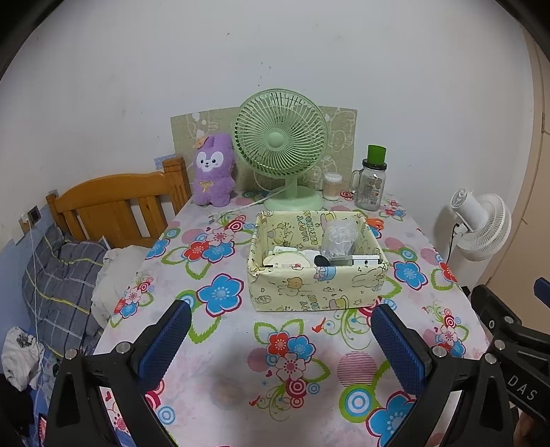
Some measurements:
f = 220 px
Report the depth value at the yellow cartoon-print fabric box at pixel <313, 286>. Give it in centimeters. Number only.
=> 27.8
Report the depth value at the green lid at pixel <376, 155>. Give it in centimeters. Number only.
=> 51.9
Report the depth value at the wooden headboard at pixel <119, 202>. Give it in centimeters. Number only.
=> 72.4
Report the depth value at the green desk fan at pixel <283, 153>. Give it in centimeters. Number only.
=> 45.2
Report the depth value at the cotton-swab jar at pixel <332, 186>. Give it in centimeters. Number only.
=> 63.2
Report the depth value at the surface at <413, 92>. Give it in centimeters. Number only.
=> 51.3
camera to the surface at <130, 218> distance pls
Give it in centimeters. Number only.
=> 77.4
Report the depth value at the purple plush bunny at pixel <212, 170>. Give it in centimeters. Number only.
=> 60.0
